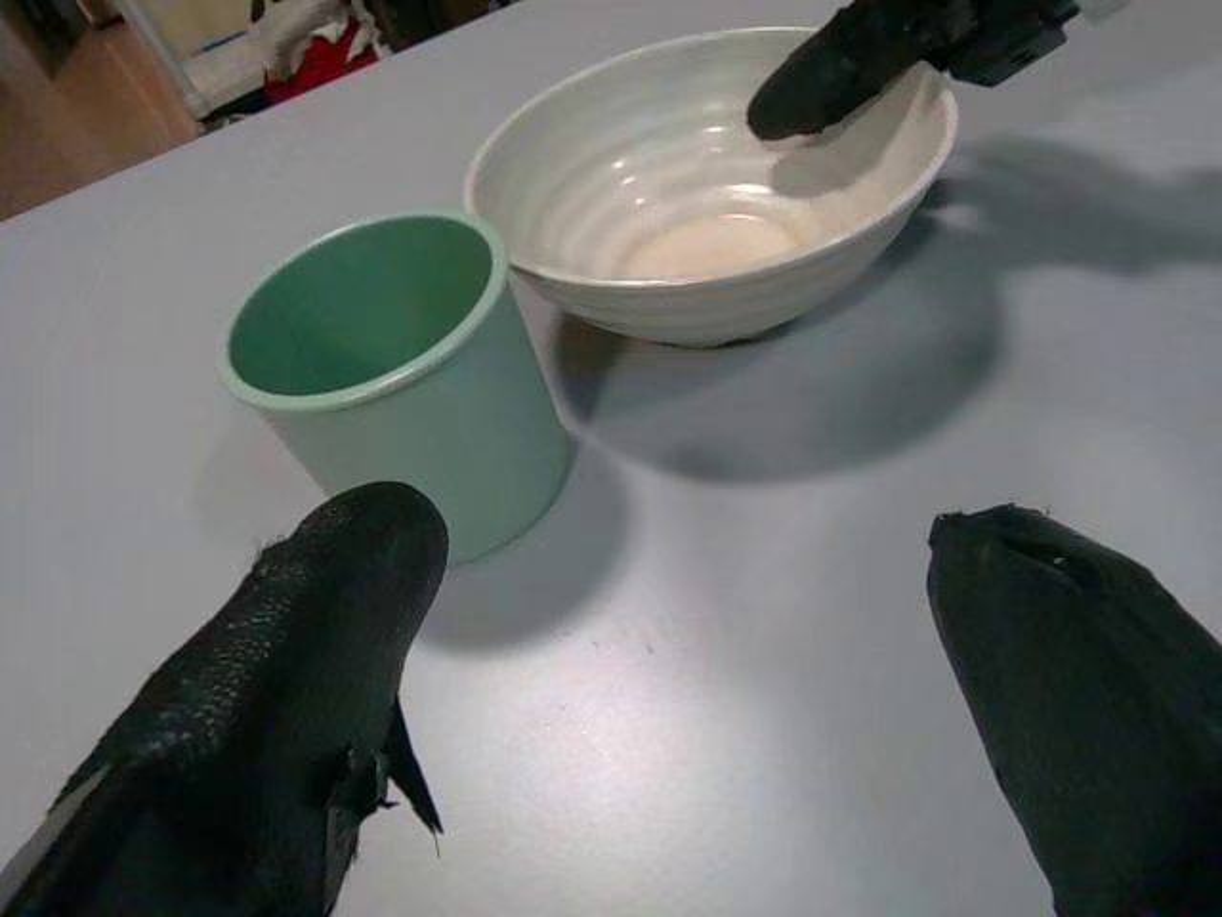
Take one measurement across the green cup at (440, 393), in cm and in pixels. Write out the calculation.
True size ≈ 10.2 cm
Opposite edges: (304, 251), (547, 505)
Size in pixels = √((547 - 304)² + (505 - 251)²) = 352 px
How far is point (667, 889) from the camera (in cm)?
16.5
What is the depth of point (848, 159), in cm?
28.1
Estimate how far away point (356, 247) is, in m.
0.229
